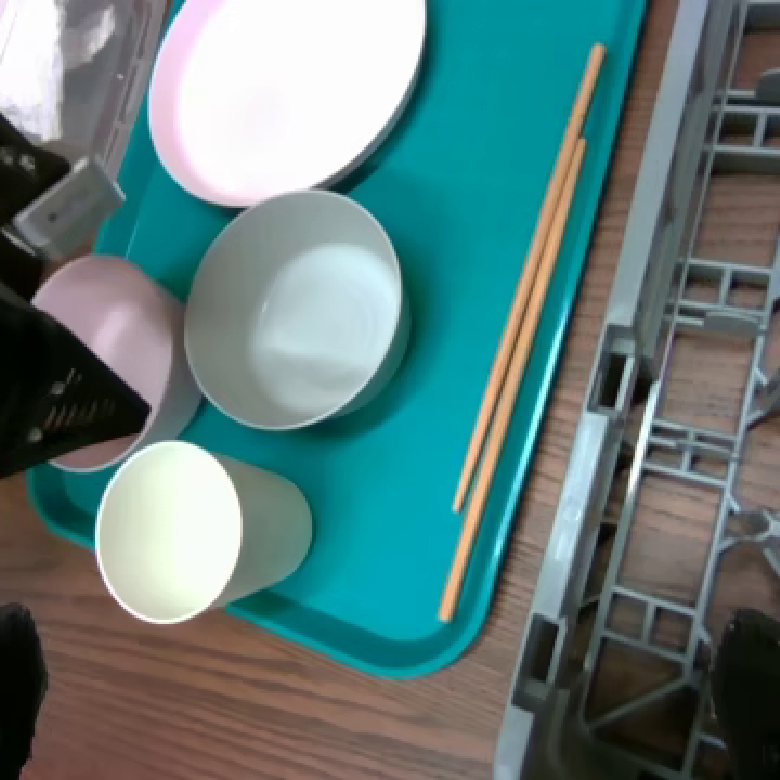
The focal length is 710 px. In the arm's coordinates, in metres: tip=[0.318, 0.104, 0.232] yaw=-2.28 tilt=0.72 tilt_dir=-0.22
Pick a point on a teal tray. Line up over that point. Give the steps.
Teal tray: at (451, 183)
Going straight down, the gripper lands at: (542, 578)
Gap right in the picture ≈ -0.057 m
Gap up in the picture ≈ 0.194 m
Picture right, in the arm's axes = (cos(yaw), sin(yaw)) = (cos(-2.28), sin(-2.28)) = (-0.651, -0.759)
Picture up, in the arm's axes = (-sin(yaw), cos(yaw)) = (0.759, -0.651)
Move = gap right * picture right + gap up * picture up = -0.057 * (-0.651, -0.759) + 0.194 * (0.759, -0.651) = (0.184, -0.083) m
New position = tip + move = (0.318, 0.104) + (0.184, -0.083) = (0.502, 0.021) m
Length of the move = sqrt(0.184^2 + (-0.083)^2) = 0.202 m
Lined up before moving (within 0.02 m)? 0.202 >= 0.02, so no
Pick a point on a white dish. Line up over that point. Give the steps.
White dish: at (282, 79)
Going straight down, the gripper lands at: (542, 578)
Gap right in the picture ≈ -0.161 m
Gap up in the picture ≈ 0.282 m
Picture right, in the arm's axes = (cos(yaw), sin(yaw)) = (cos(-2.28), sin(-2.28)) = (-0.651, -0.759)
Picture up, in the arm's axes = (-sin(yaw), cos(yaw)) = (0.759, -0.651)
Move = gap right * picture right + gap up * picture up = -0.161 * (-0.651, -0.759) + 0.282 * (0.759, -0.651) = (0.319, -0.061) m
New position = tip + move = (0.318, 0.104) + (0.319, -0.061) = (0.637, 0.043) m
Length of the move = sqrt(0.319^2 + (-0.061)^2) = 0.325 m
Lined up before moving (within 0.02 m)? 0.325 >= 0.02, so no
